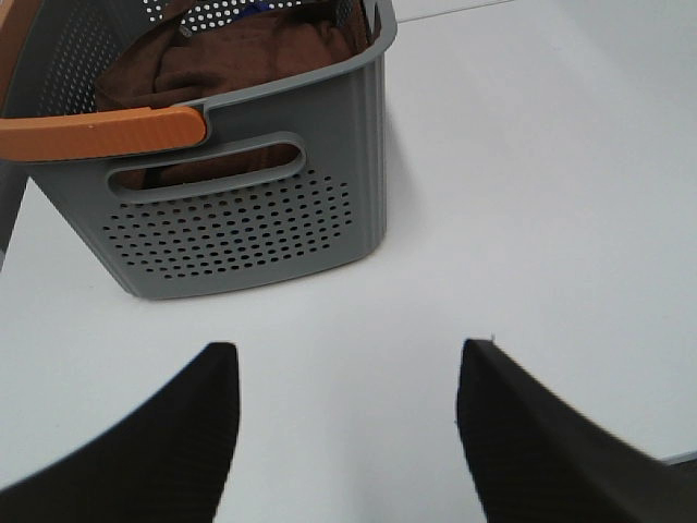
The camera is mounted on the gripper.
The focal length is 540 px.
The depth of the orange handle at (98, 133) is twenty-nine centimetres.
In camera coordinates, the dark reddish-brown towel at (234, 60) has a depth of forty-four centimetres.
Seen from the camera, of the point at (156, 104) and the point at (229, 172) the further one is the point at (156, 104).
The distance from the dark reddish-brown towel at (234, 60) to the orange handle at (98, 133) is eighteen centimetres.
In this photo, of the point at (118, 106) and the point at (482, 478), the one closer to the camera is the point at (482, 478).
